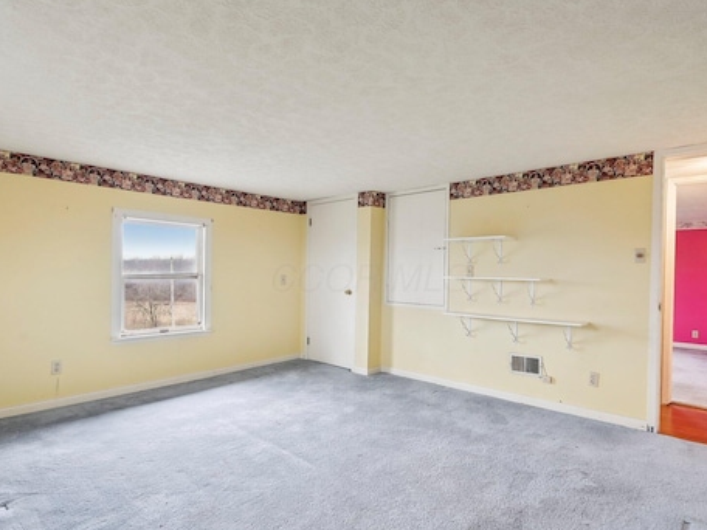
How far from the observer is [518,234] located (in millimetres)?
4099

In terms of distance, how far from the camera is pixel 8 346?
3.64 metres

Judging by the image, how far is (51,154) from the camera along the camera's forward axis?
3723 mm

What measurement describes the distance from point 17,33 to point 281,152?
1.85m

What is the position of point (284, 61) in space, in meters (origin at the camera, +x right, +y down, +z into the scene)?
(-0.32, -0.94, 2.01)

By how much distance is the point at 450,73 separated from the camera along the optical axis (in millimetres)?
2079

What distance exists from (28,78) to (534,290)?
157 inches

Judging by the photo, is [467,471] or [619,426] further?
[619,426]

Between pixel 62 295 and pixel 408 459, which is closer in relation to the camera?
pixel 408 459

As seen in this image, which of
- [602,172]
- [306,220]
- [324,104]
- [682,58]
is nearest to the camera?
[682,58]

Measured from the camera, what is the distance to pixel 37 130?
3.11 m

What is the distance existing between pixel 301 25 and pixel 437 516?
7.75 ft

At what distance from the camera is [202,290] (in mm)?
4943

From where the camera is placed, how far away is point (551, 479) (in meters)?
2.49

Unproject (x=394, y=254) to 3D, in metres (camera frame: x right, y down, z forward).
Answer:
(0.51, -0.12, 5.13)

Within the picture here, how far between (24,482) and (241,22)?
2776 mm

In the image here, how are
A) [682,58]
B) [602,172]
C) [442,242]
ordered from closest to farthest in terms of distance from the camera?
[682,58], [602,172], [442,242]

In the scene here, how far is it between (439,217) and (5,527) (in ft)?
13.6

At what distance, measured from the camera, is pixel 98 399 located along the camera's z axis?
13.4 feet

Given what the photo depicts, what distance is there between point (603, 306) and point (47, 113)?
172 inches

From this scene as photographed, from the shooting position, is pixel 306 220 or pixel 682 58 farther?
pixel 306 220

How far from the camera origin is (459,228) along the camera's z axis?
4.53 m

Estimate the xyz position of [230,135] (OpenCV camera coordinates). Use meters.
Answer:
(-0.88, -0.92, 3.09)
